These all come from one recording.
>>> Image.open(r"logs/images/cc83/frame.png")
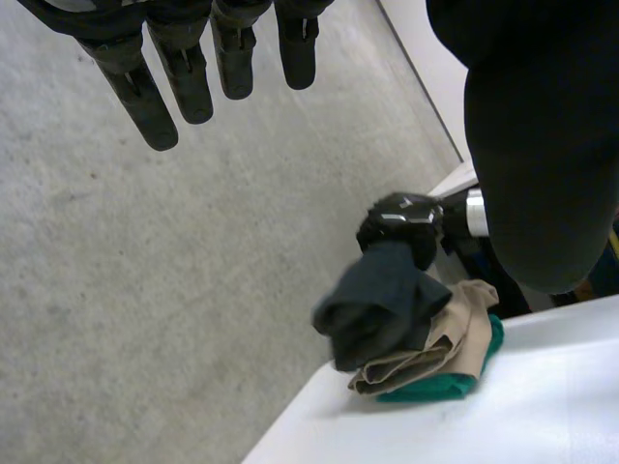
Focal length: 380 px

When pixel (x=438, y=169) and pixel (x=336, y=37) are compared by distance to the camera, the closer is pixel (x=336, y=37).
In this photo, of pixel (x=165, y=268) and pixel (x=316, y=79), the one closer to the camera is pixel (x=165, y=268).
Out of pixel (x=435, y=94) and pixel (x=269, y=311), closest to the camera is pixel (x=269, y=311).
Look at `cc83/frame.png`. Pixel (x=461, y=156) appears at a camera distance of 8.3 ft.
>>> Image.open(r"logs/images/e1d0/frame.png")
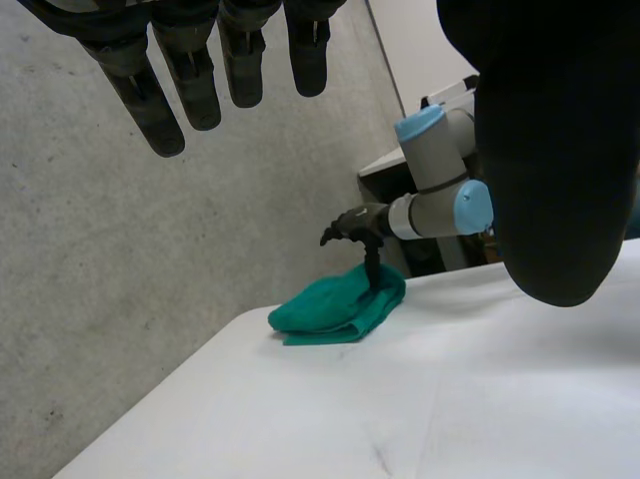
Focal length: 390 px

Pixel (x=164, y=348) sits 2.5 ft from the camera.
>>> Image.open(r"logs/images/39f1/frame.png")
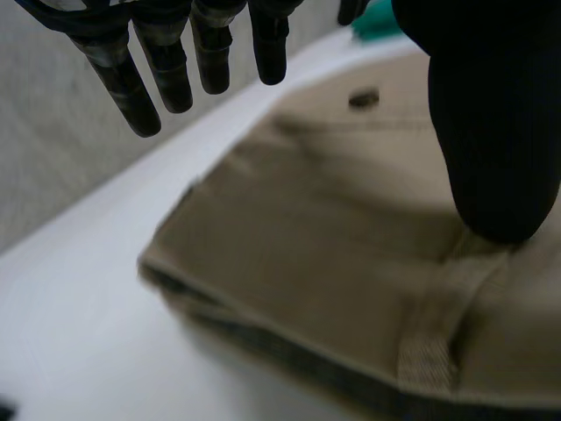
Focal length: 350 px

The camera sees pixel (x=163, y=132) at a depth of 2.1 ft.
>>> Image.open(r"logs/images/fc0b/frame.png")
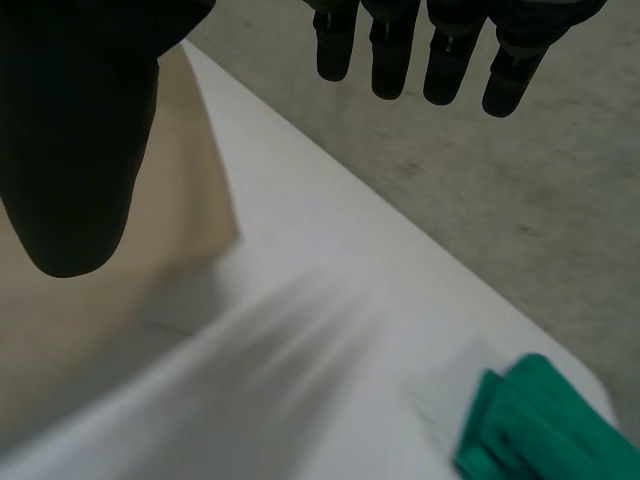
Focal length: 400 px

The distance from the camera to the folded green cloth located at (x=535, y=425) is 0.9 ft.
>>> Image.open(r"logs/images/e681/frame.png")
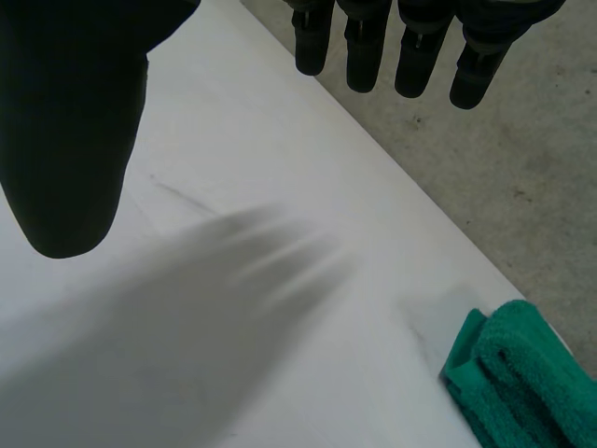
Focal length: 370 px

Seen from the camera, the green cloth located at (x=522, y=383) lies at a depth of 0.8 ft.
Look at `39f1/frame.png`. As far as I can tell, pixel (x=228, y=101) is 2.3 ft from the camera.
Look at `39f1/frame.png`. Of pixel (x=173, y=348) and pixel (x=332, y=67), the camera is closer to pixel (x=173, y=348).
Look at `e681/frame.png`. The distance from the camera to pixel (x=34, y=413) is 0.4 ft.
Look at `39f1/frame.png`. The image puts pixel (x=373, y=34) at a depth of 1.8 ft.
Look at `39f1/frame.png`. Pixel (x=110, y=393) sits 0.6 ft from the camera.
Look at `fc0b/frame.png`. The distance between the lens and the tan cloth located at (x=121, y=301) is 0.9 ft.
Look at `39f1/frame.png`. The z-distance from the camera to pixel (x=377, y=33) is 1.8 ft.
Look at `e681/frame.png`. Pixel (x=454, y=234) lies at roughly 2.0 ft from the camera.
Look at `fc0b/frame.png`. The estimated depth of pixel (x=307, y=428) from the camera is 0.9 ft.
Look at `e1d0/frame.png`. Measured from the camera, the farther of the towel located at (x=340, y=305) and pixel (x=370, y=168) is pixel (x=370, y=168).
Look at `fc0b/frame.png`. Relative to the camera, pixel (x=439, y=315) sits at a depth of 1.6 ft.
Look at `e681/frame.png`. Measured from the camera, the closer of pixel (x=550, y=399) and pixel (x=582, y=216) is pixel (x=550, y=399).
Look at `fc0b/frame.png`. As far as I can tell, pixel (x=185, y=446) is 0.7 ft from the camera.
